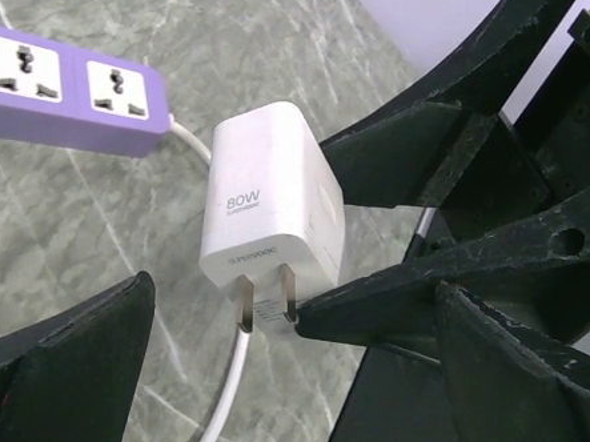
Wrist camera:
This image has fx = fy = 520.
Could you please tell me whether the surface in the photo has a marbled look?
Yes, it does.
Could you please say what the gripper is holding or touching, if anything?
A white charger plug
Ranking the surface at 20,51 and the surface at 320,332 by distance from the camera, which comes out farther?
Farther: the surface at 20,51
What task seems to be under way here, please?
Plugging a charger into a power strip
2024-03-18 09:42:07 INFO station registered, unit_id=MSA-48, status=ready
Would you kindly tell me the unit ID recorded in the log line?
MSA-48
